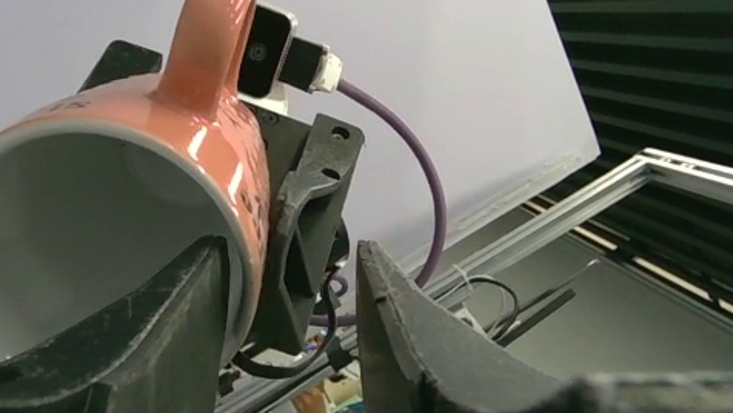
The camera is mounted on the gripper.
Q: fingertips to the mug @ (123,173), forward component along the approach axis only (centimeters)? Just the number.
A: 3.9
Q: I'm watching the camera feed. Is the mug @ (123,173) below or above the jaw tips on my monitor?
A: above
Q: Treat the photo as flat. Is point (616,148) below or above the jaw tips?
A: above
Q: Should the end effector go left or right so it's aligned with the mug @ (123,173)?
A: left
